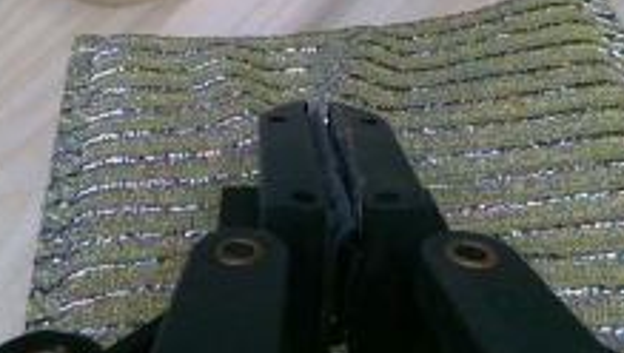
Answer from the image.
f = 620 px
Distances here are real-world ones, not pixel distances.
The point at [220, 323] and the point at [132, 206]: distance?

3.0 in

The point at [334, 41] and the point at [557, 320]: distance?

5.0 in

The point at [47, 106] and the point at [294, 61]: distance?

3.2 in

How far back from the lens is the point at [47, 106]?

7.5 in

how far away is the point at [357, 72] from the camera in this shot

6.7 in

